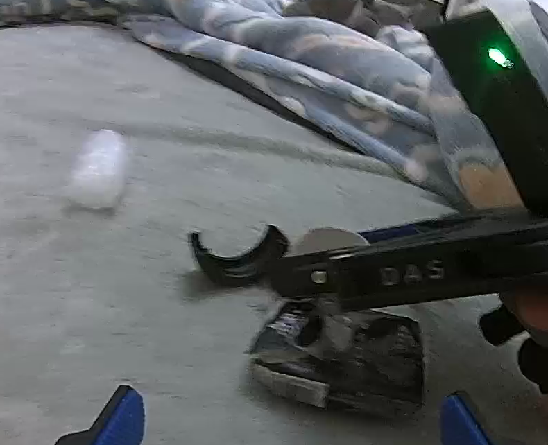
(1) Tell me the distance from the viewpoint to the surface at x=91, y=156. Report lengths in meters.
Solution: 0.256 m.
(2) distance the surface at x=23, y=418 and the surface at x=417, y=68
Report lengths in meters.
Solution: 0.442 m.
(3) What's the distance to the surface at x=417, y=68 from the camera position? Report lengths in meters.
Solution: 0.411 m.
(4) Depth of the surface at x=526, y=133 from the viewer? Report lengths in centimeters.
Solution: 12.0 cm.
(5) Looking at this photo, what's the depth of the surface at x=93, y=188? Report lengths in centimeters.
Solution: 24.1 cm.
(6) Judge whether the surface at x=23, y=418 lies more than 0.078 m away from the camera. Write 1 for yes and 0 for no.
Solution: 1
